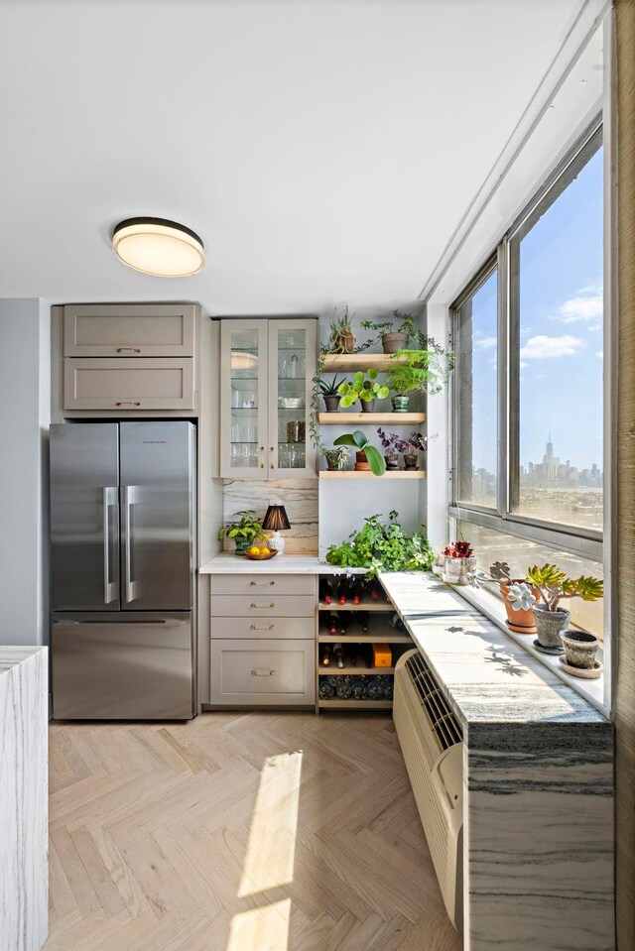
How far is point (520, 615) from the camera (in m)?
1.62
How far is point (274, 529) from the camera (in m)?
3.12
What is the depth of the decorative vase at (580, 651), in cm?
129.5
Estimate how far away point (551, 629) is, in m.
1.45
